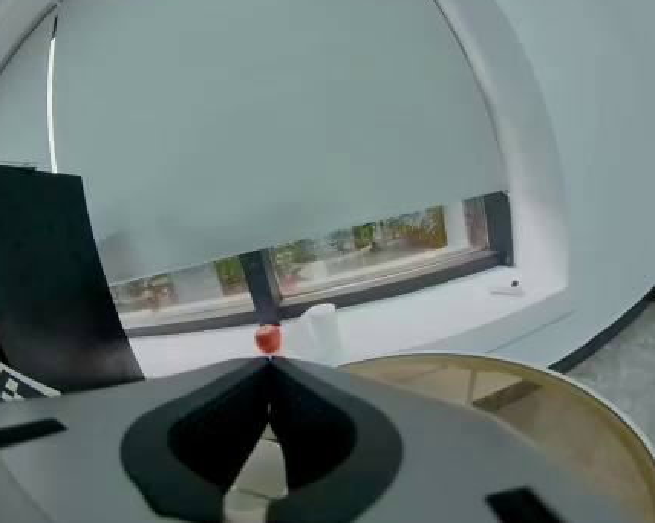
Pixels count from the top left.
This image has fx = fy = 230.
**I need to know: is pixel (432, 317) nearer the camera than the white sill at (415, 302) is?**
yes

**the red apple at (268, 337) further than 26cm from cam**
yes

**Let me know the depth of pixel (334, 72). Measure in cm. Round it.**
Close to 57cm.

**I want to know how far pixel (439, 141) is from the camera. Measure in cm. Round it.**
Roughly 64cm from the viewpoint.

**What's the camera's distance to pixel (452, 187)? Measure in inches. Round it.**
Its depth is about 26in.

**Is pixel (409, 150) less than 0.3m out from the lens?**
no

